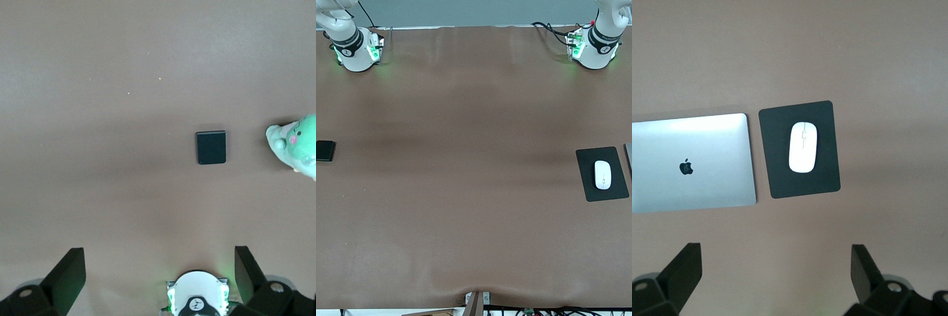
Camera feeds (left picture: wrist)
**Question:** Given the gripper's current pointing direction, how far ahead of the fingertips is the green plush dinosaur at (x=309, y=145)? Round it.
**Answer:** 31 centimeters.

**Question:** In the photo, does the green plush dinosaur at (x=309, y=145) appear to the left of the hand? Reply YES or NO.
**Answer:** NO.

